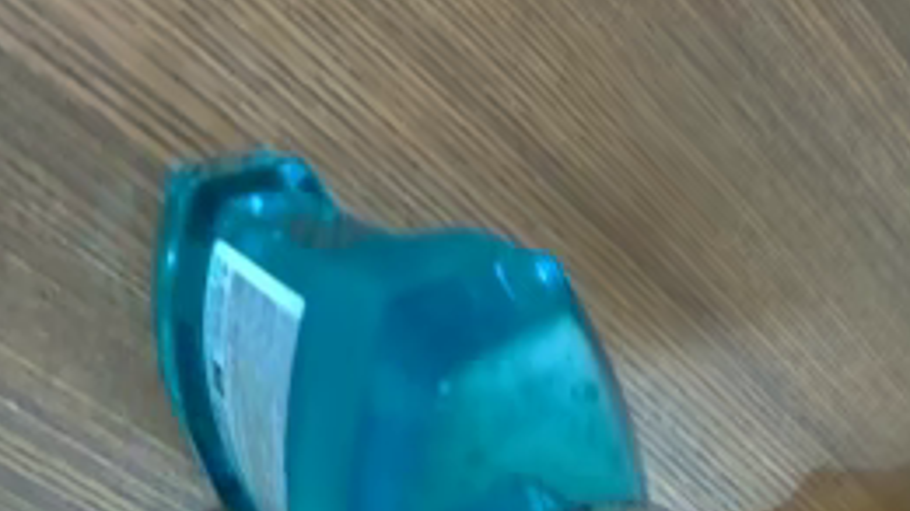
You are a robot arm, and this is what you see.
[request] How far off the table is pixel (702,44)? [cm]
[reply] around 0.0 centimetres
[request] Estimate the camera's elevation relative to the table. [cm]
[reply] around 23.4 centimetres
